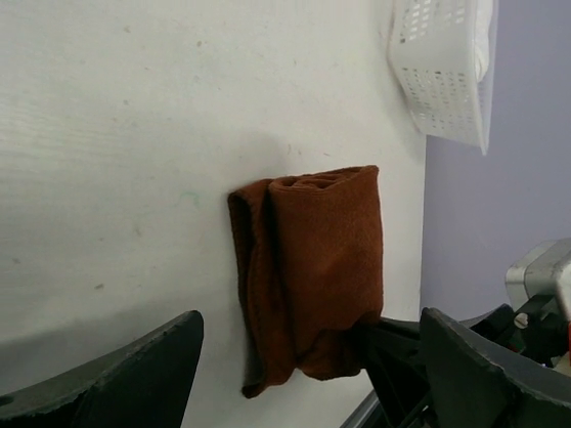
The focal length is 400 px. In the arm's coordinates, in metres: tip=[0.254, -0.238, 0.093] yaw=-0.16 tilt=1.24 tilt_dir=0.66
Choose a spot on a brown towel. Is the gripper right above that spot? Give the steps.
Brown towel: at (317, 266)
Spot straight below the gripper: (146, 293)
Error right in the picture ≈ 0.088 m
Error up in the picture ≈ 0.005 m
Picture right, in the arm's axes = (cos(yaw), sin(yaw)) = (cos(-0.16), sin(-0.16)) = (0.987, -0.159)
Picture up, in the arm's axes = (-sin(yaw), cos(yaw)) = (0.159, 0.987)
Move = error right * picture right + error up * picture up = 0.088 * (0.987, -0.159) + 0.005 * (0.159, 0.987) = (0.088, -0.009) m
Target = tip + move = (0.254, -0.238) + (0.088, -0.009) = (0.342, -0.247) m
Length of the move = sqrt(0.088^2 + (-0.009)^2) = 0.088 m
Lined up (within 0.02 m)? 0.088 >= 0.02, so no
